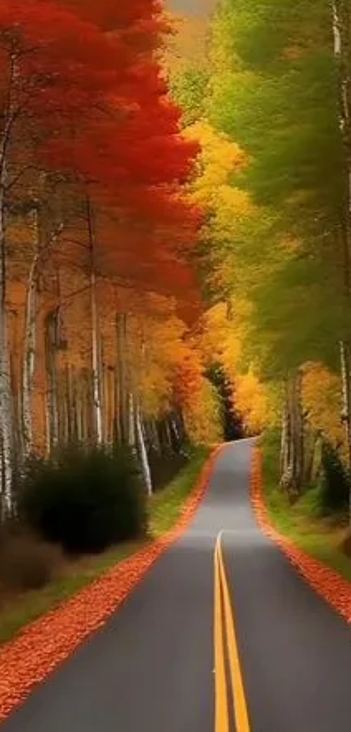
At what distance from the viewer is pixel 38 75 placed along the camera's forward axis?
16126 millimetres

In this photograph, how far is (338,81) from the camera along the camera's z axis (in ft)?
64.9

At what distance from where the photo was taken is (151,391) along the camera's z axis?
146 ft

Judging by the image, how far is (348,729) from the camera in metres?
8.28

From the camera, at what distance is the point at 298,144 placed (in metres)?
20.5

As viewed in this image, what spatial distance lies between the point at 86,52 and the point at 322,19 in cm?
585

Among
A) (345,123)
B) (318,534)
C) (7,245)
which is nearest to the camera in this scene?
(345,123)

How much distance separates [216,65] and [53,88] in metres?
21.6

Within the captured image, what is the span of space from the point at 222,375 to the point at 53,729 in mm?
66836

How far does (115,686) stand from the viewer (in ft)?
33.1

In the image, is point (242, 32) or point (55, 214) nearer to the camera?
point (242, 32)

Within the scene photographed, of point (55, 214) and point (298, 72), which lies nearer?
point (298, 72)

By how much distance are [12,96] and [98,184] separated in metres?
4.84

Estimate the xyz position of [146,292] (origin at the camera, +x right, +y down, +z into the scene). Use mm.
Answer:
(-874, -2231, 32381)

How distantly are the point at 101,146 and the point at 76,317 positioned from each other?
14542mm

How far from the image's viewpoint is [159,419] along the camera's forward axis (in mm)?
56891

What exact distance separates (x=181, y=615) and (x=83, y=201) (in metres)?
13.0

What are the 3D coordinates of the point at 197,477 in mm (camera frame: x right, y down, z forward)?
(1168, 5763, 56500)

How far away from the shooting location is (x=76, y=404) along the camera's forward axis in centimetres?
4084

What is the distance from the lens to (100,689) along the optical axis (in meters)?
9.92

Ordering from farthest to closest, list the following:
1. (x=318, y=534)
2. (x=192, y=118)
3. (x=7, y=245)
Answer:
(x=192, y=118) → (x=318, y=534) → (x=7, y=245)

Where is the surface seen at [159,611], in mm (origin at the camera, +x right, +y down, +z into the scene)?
(-214, 3376, 15166)

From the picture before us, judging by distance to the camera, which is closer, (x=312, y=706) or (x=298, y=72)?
(x=312, y=706)
